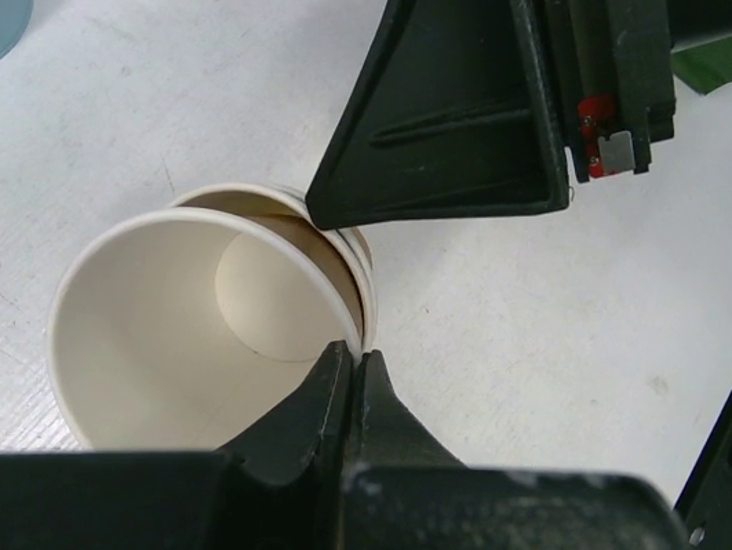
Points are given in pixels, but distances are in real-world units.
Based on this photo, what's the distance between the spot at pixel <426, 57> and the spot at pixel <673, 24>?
54 mm.
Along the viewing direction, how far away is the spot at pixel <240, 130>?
302 mm.
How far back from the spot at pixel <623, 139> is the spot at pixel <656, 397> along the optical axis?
248 mm.
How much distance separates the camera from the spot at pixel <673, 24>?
117 mm.
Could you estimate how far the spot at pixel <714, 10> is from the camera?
113 mm.
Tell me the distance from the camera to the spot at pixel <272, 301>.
201 mm.
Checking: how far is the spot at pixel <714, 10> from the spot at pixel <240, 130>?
237 mm.
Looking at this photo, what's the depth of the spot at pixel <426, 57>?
135 mm.
